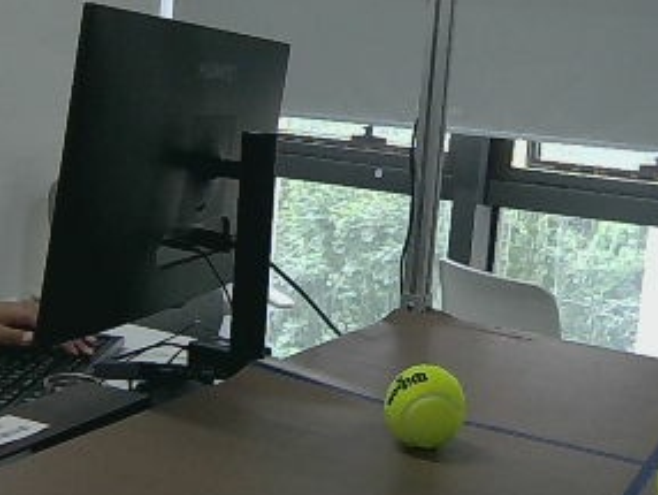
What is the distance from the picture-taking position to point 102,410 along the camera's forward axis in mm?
1038

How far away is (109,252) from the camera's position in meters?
1.053

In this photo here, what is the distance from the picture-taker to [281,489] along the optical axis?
79.3cm

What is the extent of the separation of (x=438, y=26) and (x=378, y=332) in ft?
1.308

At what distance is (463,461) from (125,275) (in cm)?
40.7

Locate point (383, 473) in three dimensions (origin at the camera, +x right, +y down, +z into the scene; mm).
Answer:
(42, 172, 838)

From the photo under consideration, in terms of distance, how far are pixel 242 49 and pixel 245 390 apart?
450 millimetres

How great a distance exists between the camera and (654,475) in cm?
88.0

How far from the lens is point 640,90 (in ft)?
7.811

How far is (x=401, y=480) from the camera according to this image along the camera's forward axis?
825 millimetres

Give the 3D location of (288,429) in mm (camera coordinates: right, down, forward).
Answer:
(-33, 151, 915)

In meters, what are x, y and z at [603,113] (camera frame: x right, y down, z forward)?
(0.635, -0.307, 2.422)

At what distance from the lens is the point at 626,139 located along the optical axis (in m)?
2.409

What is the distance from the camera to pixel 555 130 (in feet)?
8.116

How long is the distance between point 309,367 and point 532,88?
154.4 cm

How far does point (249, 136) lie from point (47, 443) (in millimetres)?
400

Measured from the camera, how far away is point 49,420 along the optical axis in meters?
1.005
